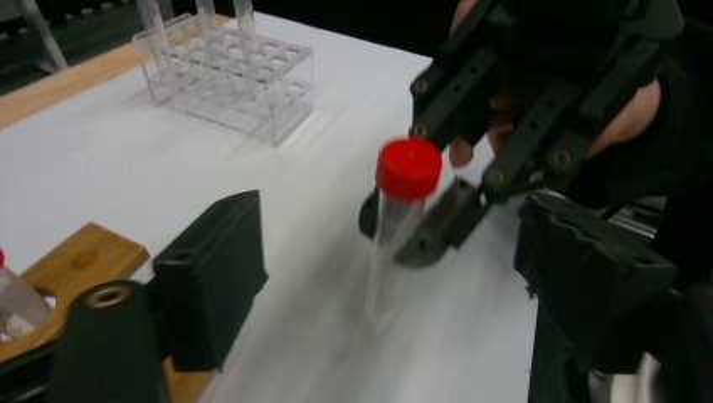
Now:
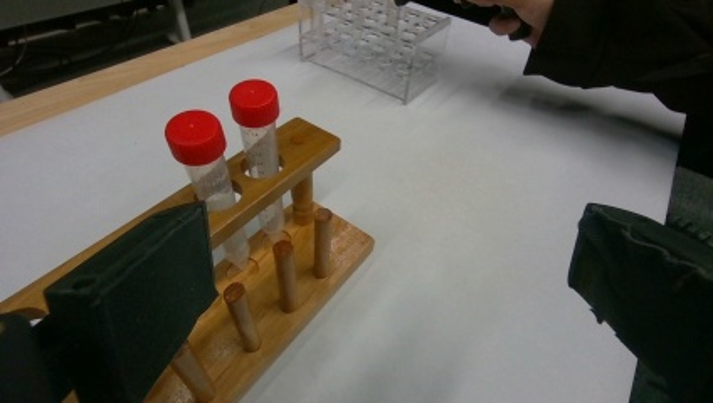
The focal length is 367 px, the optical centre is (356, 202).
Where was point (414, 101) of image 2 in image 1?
[287, 140]
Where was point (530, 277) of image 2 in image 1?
[412, 342]
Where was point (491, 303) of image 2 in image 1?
[371, 386]
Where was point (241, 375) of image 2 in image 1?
out of view
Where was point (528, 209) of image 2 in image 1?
hidden
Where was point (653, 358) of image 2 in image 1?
on the gripper
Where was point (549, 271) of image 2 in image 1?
[432, 329]
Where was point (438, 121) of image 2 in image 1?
[313, 162]
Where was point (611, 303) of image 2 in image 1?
on the gripper
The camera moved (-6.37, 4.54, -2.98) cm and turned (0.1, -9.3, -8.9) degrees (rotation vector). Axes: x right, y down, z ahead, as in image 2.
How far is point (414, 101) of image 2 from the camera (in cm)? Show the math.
Same point in image 1: (287, 140)
Lens distortion: small
With the camera's turn undone = (287, 140) rotated by (-0.1, 9.3, 8.9) degrees = (357, 136)
Shift in x = 357 - 414 = -57 px
Pixels from centre = 357 - 356 = 1 px
Depth = (focal length * move right - pixels from centre * move ahead) / shift = (367 * (-6.37) - 1 * (-2.98)) / (-57) = (-2337.79 - (-2.98)) / (-57) = -2334.81 / (-57) = 41.0 cm
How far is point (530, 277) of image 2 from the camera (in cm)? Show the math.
Same point in image 1: (412, 342)
Lens distortion: small
With the camera's turn undone = (412, 342) rotated by (-0.1, 9.3, 8.9) degrees = (451, 359)
Shift in y = 359 - 277 = 82 px
Pixels from centre = 359 - 202 = 157 px
Depth = (focal length * move down - pixels from centre * move ahead) / shift = (367 * 4.54 - 157 * (-2.98)) / 82 = (1666.18 - (-467.86)) / 82 = 2134.04 / 82 = 26.0 cm
